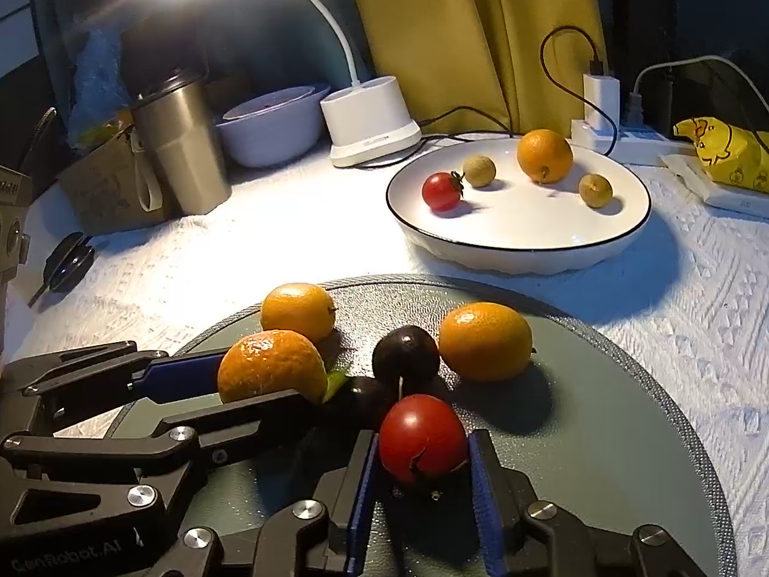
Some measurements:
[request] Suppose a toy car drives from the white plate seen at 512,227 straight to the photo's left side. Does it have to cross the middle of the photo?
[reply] Yes.
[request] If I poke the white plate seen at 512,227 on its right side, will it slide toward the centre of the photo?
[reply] Yes.
